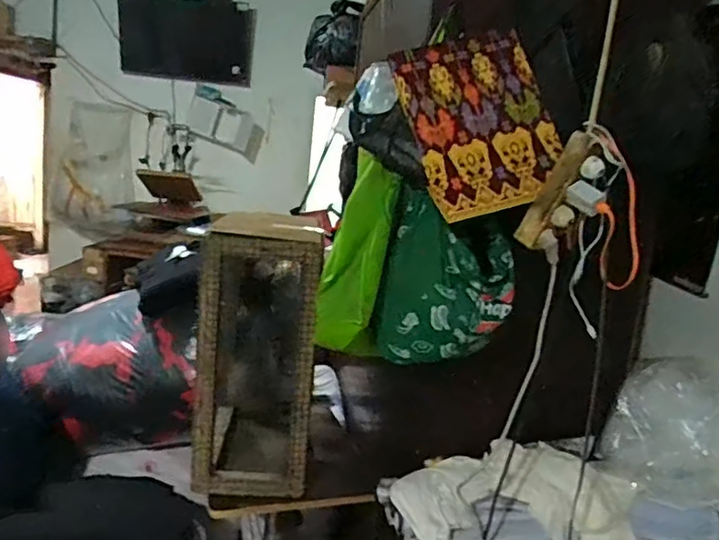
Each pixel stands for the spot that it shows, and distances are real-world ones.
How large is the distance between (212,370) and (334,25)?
175.8cm

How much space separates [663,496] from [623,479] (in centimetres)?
8.6

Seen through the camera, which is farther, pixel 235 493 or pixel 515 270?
pixel 235 493

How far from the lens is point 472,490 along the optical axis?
52.82 inches

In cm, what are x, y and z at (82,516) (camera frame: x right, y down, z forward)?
(-72.2, 64.3, 156.4)

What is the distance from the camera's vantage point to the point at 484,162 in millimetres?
1070

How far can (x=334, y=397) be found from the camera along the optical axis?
1.987m

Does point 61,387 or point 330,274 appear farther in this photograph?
point 61,387

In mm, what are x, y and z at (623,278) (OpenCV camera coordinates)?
(421, 14, 956)

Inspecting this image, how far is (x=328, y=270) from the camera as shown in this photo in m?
1.181

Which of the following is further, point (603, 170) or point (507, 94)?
point (507, 94)

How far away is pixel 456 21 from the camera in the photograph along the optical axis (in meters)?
1.211

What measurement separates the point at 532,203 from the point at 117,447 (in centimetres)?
143.5

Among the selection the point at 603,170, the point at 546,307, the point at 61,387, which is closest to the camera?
the point at 603,170

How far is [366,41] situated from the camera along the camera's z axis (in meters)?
2.022

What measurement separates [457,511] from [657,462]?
498 mm

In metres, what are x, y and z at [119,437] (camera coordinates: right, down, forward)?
(-0.713, 0.498, 1.786)

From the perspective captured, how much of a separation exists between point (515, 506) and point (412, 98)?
85.7 centimetres

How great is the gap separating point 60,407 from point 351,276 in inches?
43.82

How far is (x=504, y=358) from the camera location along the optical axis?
123.8 cm

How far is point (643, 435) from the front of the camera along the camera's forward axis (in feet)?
4.523

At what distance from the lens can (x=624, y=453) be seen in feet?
4.494

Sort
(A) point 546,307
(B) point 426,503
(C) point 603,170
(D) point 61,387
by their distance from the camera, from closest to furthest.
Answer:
(C) point 603,170, (A) point 546,307, (B) point 426,503, (D) point 61,387
